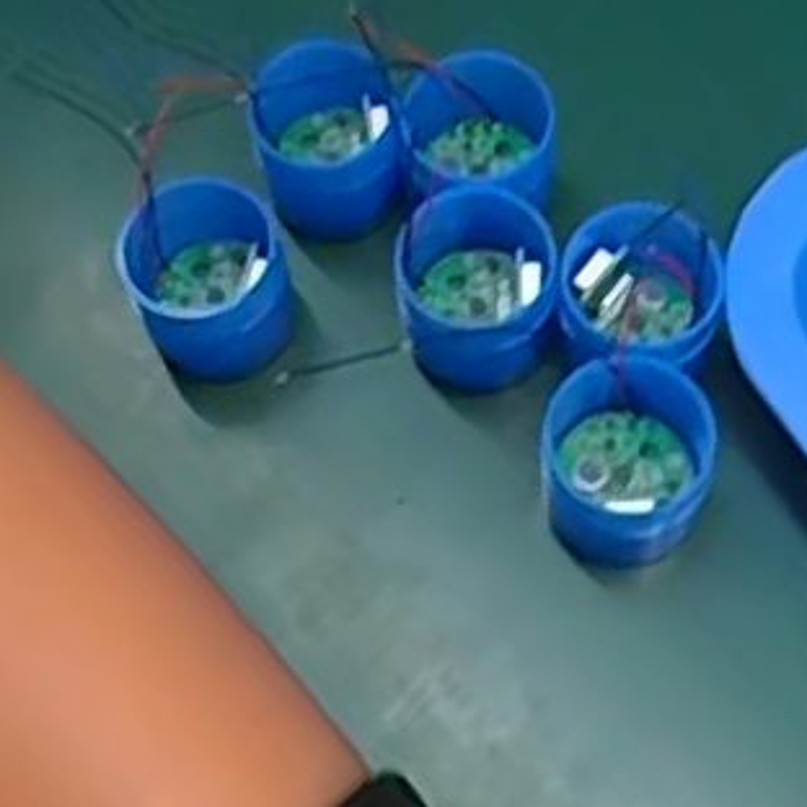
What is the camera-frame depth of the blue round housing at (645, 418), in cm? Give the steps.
Edges: (627, 353), (627, 569)
Real span across the line of sight ≈ 3.8 cm
Span in pixels = 569 - 353 = 216 px
Focal length ≈ 1590 px
Depth = focal length × real span / span in pixels = 1590 × 3.8 / 216 = 28.0 cm
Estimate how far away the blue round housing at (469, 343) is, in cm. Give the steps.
Edges: (474, 184), (474, 391)
Real span across the line of sight ≈ 3.9 cm
Span in pixels = 391 - 184 = 207 px
Depth = focal length × real span / span in pixels = 1590 × 3.9 / 207 = 30.0 cm
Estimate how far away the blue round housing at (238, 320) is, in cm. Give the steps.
Edges: (205, 177), (205, 383)
Real span across the line of sight ≈ 4.0 cm
Span in pixels = 383 - 177 = 206 px
Depth = focal length × real span / span in pixels = 1590 × 4.0 / 206 = 30.9 cm
